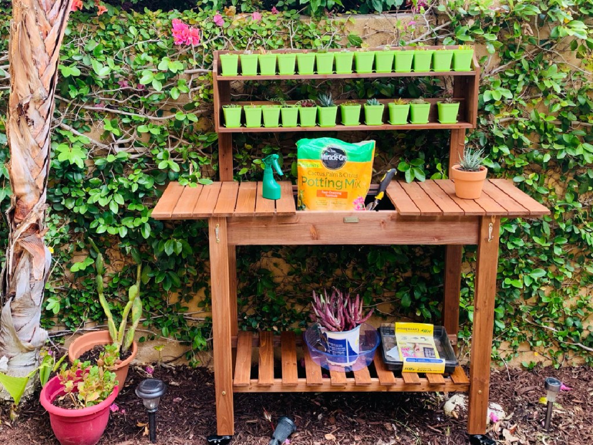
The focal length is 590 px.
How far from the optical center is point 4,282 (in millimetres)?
2793

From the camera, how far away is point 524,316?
3312 millimetres

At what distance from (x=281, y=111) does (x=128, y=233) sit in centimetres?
105

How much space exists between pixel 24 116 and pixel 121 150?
1.78ft

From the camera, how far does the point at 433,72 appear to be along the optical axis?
274 centimetres

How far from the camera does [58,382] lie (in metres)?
2.81

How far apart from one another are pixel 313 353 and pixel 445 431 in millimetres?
740

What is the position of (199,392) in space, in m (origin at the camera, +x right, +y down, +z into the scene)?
(-0.52, 0.90, 3.17)

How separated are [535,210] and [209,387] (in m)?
1.89

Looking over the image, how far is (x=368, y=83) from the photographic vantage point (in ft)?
9.74

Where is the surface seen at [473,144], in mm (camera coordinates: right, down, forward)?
(913, -402, 3070)

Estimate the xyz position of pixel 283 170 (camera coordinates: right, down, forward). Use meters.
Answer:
(-0.07, -0.27, 3.11)

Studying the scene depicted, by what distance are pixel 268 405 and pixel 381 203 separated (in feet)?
3.88

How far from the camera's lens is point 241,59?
8.92ft

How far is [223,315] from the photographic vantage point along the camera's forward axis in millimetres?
2645

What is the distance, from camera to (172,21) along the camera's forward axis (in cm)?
288

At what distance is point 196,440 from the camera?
282cm

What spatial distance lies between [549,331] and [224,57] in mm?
2301
